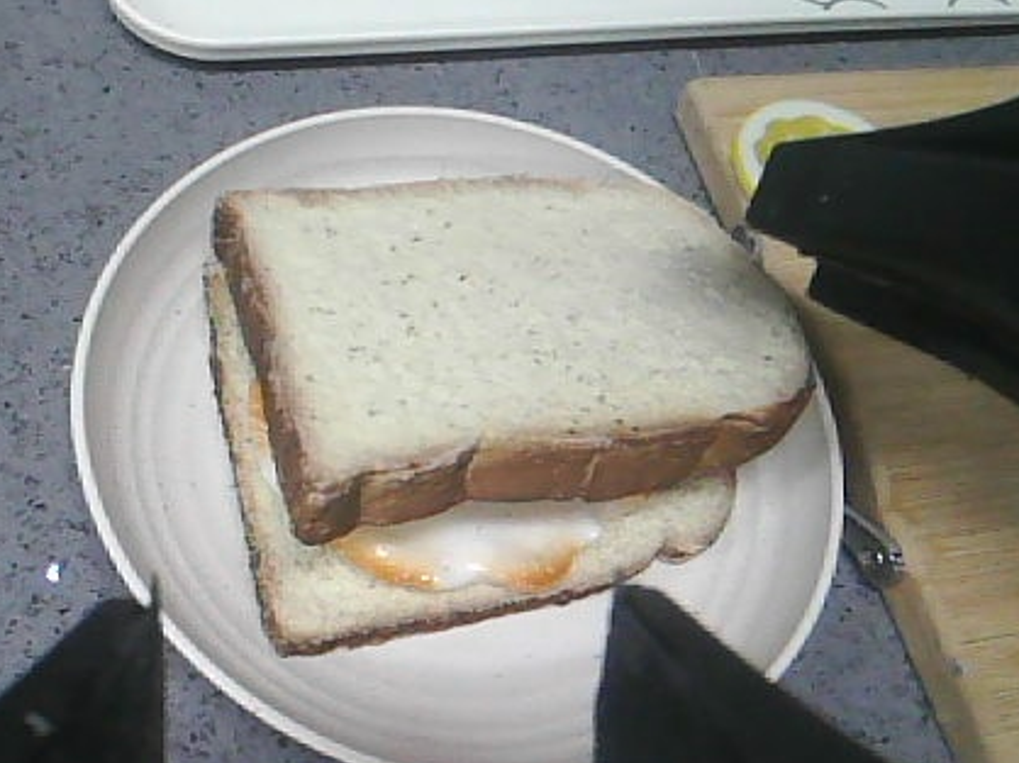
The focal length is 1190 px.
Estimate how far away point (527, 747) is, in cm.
27.8
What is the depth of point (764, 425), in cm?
29.4
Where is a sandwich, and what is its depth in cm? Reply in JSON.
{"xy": [503, 388], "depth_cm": 27.4}
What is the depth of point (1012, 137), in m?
0.23
